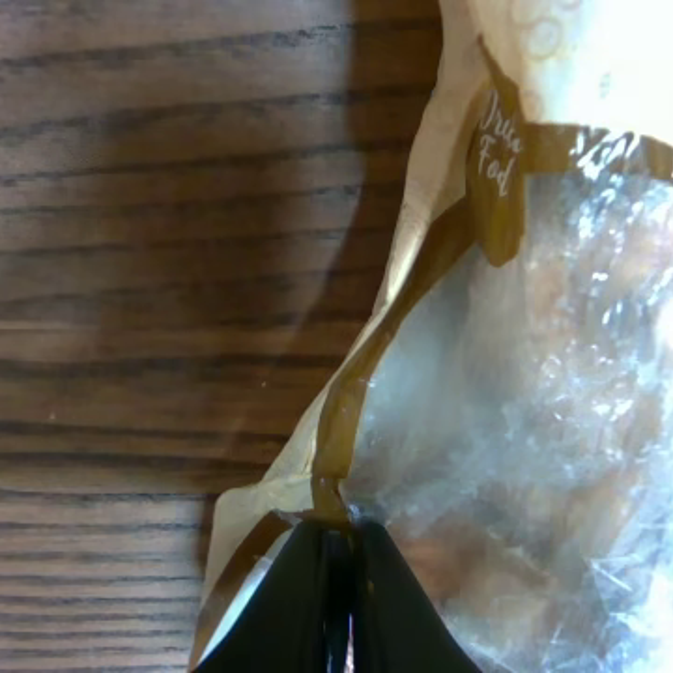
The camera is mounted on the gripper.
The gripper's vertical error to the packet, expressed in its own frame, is 2 cm up.
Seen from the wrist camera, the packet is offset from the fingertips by 4 cm to the right.
